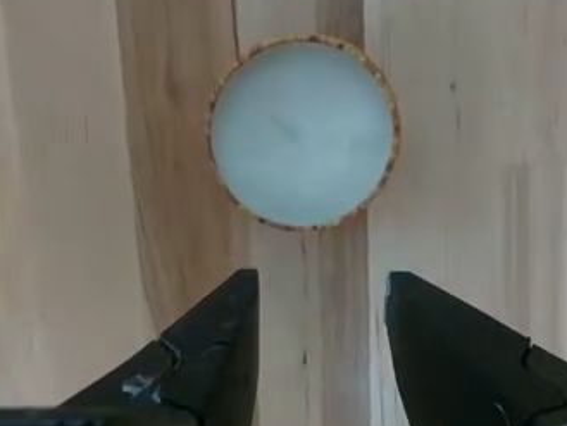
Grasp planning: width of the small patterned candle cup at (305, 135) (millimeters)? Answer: roughly 58 mm
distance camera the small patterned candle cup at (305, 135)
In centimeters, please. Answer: It's roughly 17.1 cm from the lens.
